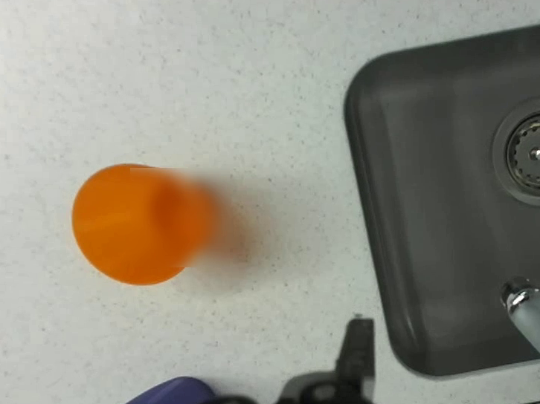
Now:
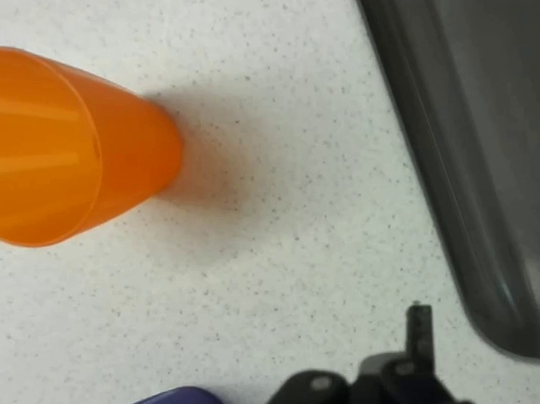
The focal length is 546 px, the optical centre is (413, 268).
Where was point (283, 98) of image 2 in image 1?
[292, 196]
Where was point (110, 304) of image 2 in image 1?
[136, 313]
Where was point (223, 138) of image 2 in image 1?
[245, 214]
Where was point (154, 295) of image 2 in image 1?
[172, 311]
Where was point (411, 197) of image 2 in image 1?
[366, 269]
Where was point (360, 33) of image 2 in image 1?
[349, 166]
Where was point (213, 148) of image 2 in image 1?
[236, 219]
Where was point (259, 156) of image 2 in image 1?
[269, 229]
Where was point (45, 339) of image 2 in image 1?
[75, 333]
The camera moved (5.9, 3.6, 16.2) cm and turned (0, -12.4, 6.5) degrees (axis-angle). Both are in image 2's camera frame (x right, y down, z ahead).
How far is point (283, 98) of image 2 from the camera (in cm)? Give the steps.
Same point in image 1: (292, 196)
Lens distortion: small
Without the rotation = (292, 196) rotated by (0, 12.4, -6.5) degrees = (405, 205)
Parallax in x = 405 − 283 = 122 px
Pixels from centre = 405 − 413 = -8 px
Depth = (focal length × move right − pixels from centre × move ahead) / parallax = (546 × 5.9 − (-8) × 16.2) / 122 = (3221.4 − (-129.6)) / 122 = 3351 / 122 = 27.5 cm
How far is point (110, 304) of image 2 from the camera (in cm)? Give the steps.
Same point in image 1: (136, 313)
Lens distortion: small
Without the rotation = (136, 313) rotated by (0, 12.4, -6.5) degrees = (278, 332)
Parallax in x = 278 − 110 = 168 px
Pixels from centre = 278 − 413 = -135 px
Depth = (focal length × move right − pixels from centre × move ahead) / parallax = (546 × 5.9 − (-135) × 16.2) / 168 = (3221.4 − (-2187)) / 168 = 5408.4 / 168 = 32.2 cm
